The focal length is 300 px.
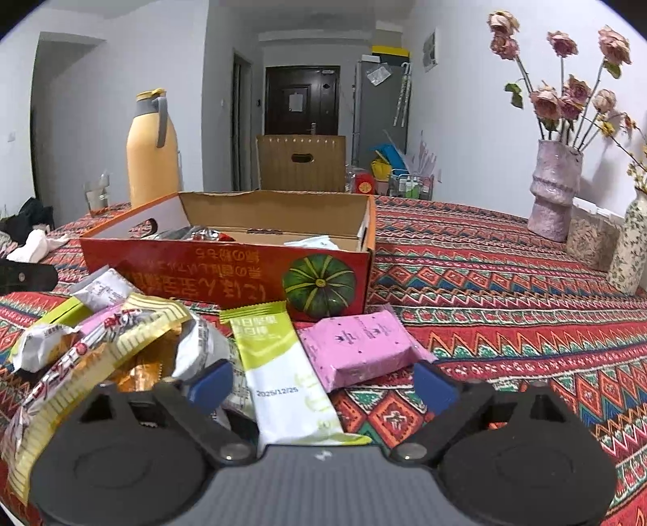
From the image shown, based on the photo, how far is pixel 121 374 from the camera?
145mm

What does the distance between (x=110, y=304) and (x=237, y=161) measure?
377.7 centimetres

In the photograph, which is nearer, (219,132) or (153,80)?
(153,80)

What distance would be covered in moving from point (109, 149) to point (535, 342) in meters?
3.691

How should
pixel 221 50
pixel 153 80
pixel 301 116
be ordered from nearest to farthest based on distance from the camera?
pixel 153 80
pixel 221 50
pixel 301 116

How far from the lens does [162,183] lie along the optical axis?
2.033ft

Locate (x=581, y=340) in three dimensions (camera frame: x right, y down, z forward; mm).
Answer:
(275, 52, 233)

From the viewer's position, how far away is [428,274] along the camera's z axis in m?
0.355

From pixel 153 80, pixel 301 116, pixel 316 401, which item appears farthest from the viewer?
pixel 301 116

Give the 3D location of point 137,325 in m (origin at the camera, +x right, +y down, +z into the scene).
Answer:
(-0.110, 0.019, 0.151)

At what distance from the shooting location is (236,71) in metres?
2.906

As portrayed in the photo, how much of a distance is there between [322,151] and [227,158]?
2.412 meters

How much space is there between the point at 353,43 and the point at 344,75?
595 millimetres

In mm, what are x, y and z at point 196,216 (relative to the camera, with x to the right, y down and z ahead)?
(-216, -128, 466)

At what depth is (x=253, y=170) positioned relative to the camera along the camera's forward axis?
4158 millimetres

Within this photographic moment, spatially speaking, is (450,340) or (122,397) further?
(450,340)

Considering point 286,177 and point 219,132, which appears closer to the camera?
point 286,177

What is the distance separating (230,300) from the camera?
0.261 meters

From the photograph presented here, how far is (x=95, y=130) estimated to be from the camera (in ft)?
7.356

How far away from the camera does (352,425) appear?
0.165 m

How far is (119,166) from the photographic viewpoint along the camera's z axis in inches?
97.76

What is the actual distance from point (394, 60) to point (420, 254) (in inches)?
122.58

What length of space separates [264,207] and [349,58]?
4.763 meters
